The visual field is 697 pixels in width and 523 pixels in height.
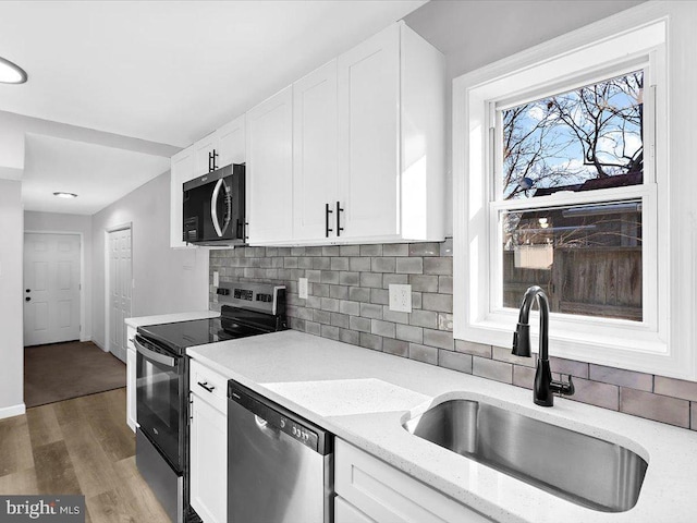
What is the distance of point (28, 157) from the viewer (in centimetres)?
325

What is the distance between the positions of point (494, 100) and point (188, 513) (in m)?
2.38

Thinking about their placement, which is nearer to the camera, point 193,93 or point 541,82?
point 541,82

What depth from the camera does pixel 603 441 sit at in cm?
100

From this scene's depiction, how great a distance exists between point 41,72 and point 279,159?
1435 mm

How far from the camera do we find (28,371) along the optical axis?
15.2ft

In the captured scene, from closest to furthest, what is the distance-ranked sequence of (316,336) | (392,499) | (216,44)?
(392,499) → (216,44) → (316,336)

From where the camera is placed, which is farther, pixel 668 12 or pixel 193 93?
pixel 193 93

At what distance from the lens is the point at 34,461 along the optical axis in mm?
2541

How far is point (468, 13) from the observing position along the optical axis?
4.87 feet

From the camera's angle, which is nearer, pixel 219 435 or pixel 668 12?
pixel 668 12

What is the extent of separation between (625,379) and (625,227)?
0.48 m

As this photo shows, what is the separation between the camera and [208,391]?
170 cm

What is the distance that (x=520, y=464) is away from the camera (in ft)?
3.83

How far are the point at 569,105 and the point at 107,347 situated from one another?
644 centimetres

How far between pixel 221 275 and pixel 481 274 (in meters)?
2.25

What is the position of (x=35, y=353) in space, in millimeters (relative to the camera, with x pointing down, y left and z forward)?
(1339, 4555, 5535)

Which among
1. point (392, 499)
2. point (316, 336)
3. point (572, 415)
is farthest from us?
point (316, 336)

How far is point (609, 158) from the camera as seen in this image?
1.27m

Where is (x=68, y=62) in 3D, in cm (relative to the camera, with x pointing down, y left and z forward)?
(-103, 145, 197)

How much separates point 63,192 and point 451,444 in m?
5.26

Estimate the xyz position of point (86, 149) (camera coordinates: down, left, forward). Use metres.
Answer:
(-0.91, 2.14, 3.12)

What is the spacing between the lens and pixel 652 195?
3.76ft
